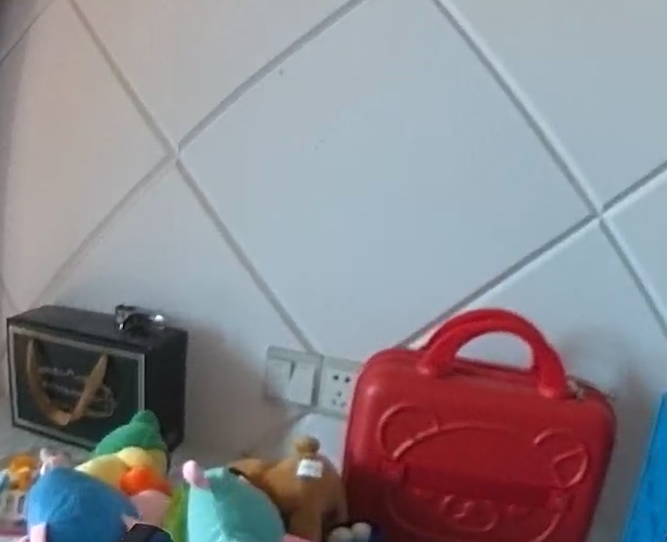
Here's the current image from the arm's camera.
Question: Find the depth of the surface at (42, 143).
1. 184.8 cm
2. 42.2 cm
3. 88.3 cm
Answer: 3

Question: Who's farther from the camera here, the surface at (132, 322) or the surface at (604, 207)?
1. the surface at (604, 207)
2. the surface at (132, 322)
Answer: 2

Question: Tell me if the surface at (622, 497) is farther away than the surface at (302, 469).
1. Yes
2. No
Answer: 1

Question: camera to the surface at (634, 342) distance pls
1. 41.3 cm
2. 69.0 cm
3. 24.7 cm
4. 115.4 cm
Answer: 2

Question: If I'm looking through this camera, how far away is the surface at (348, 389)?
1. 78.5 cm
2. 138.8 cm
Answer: 1

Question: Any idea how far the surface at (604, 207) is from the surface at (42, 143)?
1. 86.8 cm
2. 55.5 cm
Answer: 1

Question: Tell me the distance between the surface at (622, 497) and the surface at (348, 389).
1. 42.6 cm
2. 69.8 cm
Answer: 1

